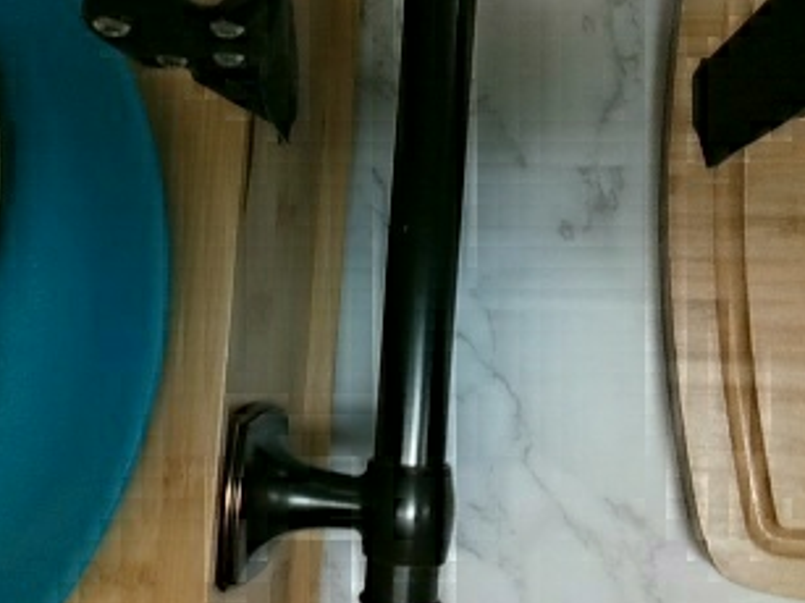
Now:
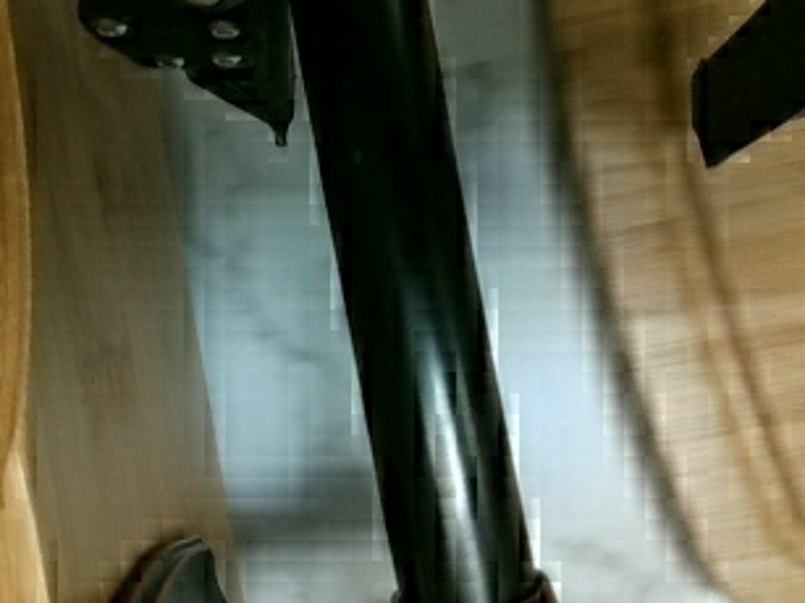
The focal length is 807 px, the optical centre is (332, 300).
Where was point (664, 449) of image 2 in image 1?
[687, 452]
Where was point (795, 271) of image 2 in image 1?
[804, 357]
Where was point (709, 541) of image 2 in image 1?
[705, 521]
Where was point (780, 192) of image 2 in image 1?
out of view
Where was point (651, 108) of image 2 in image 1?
[729, 230]
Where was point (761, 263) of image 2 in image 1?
[782, 346]
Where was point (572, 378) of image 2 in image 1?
[639, 395]
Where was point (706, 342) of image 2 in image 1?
[732, 389]
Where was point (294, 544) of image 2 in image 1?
hidden
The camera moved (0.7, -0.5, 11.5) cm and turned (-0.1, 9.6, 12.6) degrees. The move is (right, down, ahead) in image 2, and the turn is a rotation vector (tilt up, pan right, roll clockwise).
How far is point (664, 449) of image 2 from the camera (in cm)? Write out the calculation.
Match in image 1: (687, 452)
Lens distortion: small
Corrected for the turn = (687, 452) rotated by (0.1, -9.6, -12.6) degrees = (559, 380)
Shift in x = 559 - 664 = -105 px
Pixels from centre = 559 - 332 = 227 px
Depth = (focal length × move right - pixels from centre × move ahead) / shift = (807 × 0.7 - 227 × 11.5) / (-105) = (564.9 - 2610.5) / (-105) = -2045.6 / (-105) = 19.5 cm
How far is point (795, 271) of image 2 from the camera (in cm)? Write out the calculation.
Match in image 1: (804, 357)
Lens distortion: small
Corrected for the turn = (804, 357) rotated by (0.1, -9.6, -12.6) degrees = (639, 269)
Shift in x = 639 - 795 = -156 px
Pixels from centre = 639 - 332 = 307 px
Depth = (focal length × move right - pixels from centre × move ahead) / shift = (807 × 0.7 - 307 × 11.5) / (-156) = (564.9 - 3530.5) / (-156) = -2965.6 / (-156) = 19.0 cm
